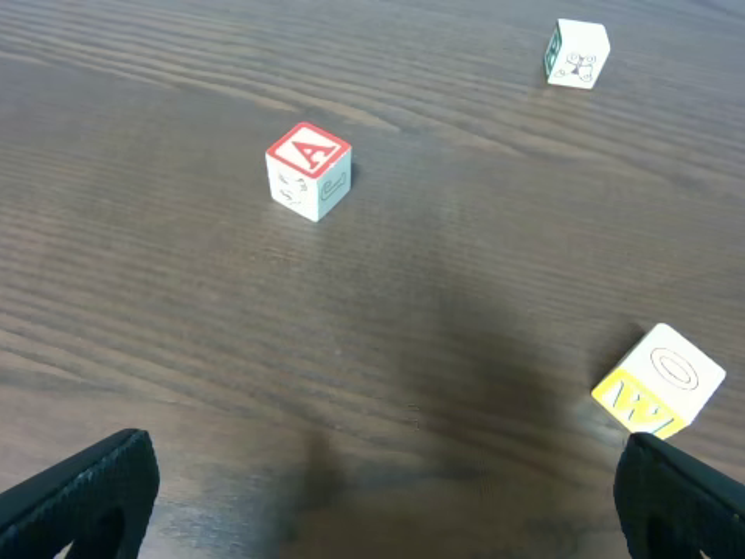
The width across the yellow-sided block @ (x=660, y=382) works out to 4.2 centimetres.
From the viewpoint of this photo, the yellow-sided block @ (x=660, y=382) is 18.3 centimetres away.
